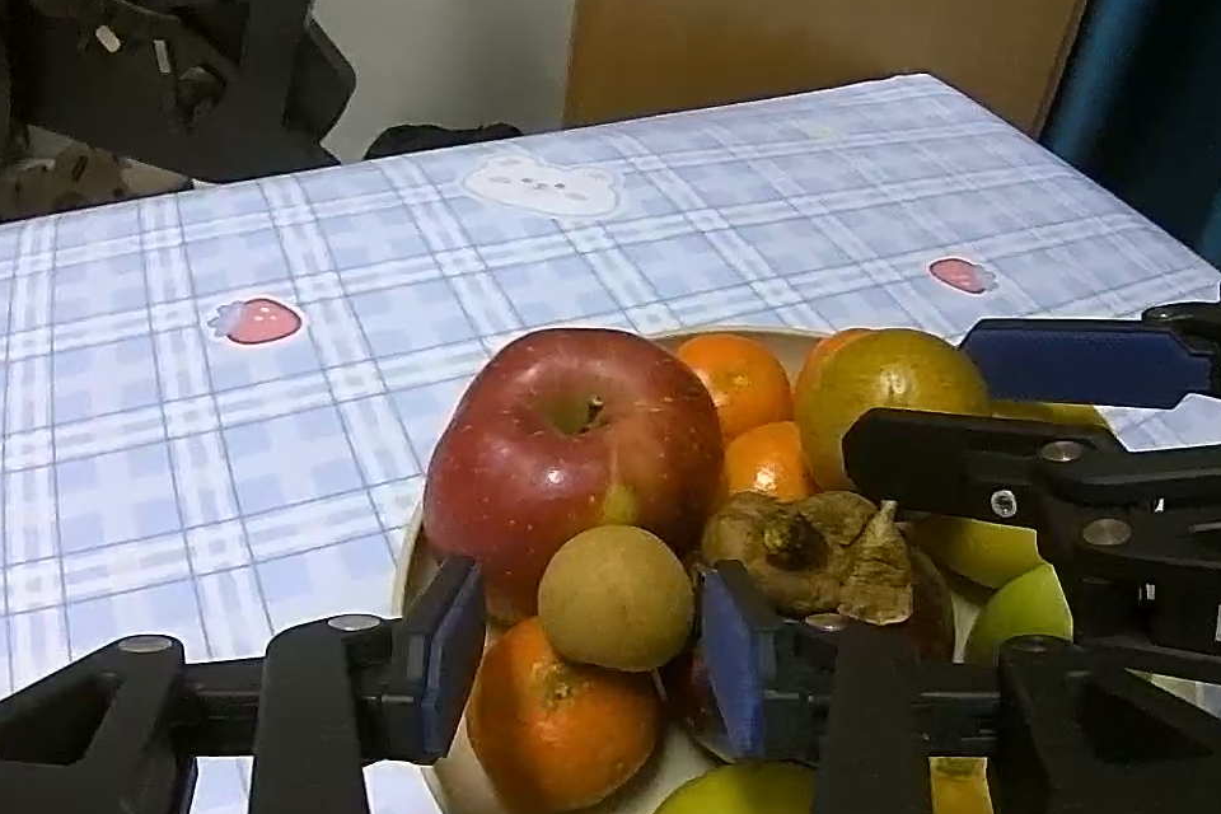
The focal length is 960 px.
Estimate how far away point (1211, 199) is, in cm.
48.8
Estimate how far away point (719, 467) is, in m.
0.197
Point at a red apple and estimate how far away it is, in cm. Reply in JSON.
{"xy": [580, 429], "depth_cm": 18.7}
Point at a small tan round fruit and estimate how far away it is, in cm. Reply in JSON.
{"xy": [616, 589], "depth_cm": 16.0}
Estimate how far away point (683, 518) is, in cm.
18.5
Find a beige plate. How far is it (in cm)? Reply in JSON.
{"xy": [461, 785], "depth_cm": 16.2}
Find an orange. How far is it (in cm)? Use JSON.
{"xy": [558, 733], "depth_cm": 16.2}
